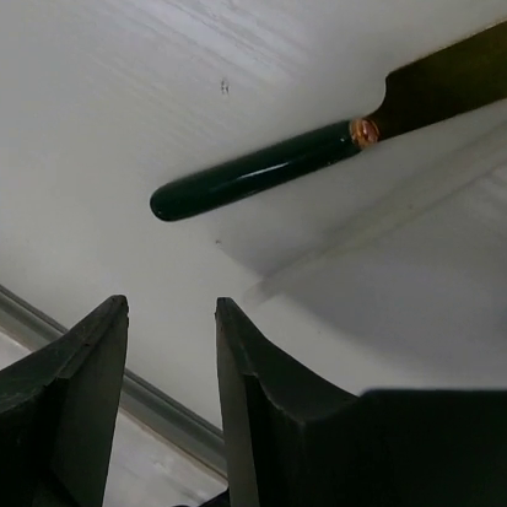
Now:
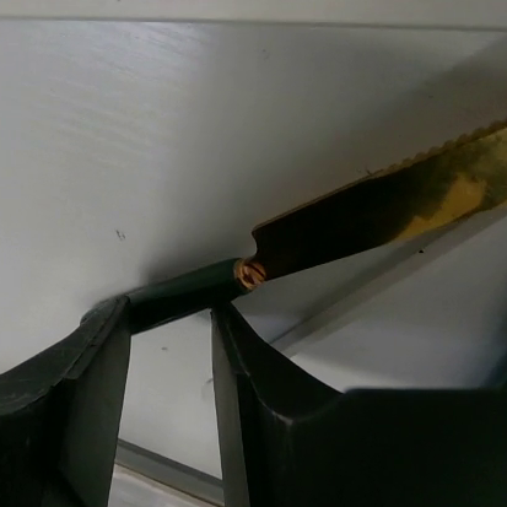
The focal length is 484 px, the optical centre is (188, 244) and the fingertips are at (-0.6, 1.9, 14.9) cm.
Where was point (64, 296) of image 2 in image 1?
[137, 172]
